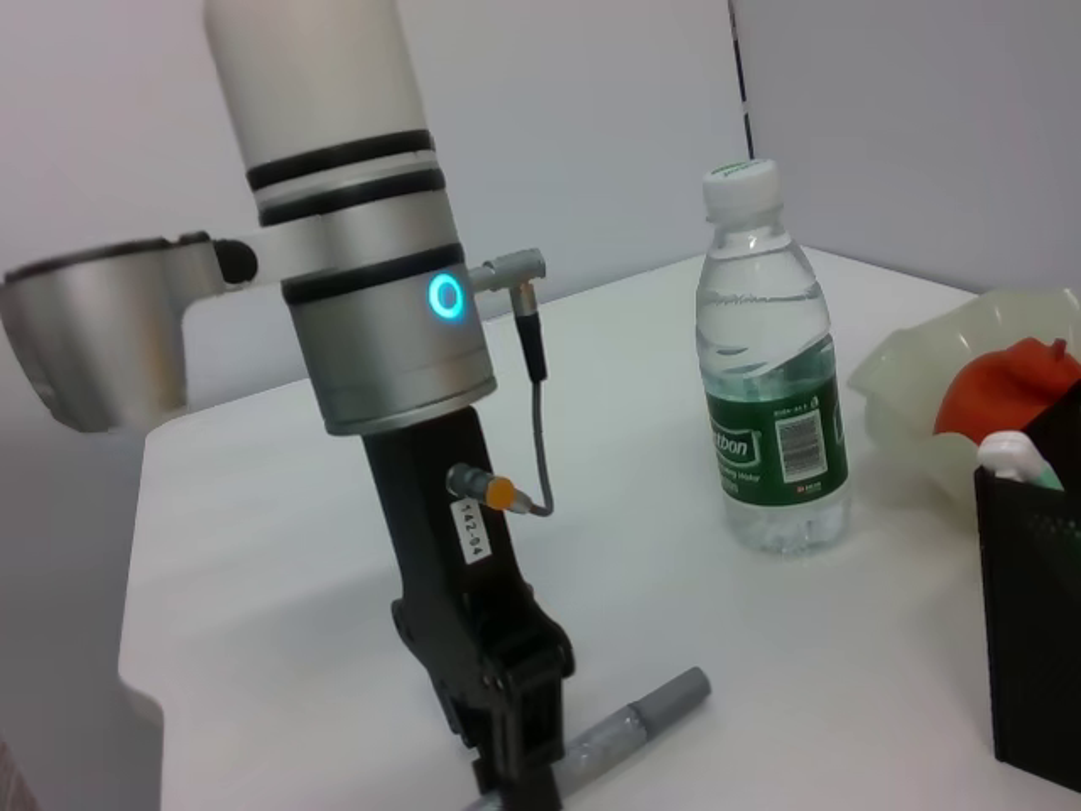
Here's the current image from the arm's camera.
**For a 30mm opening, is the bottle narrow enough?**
no

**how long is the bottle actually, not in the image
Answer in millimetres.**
179

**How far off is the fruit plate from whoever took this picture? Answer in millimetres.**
533

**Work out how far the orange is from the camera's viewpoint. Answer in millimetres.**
479

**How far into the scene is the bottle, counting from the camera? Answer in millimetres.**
445

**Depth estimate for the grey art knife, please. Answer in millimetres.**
382

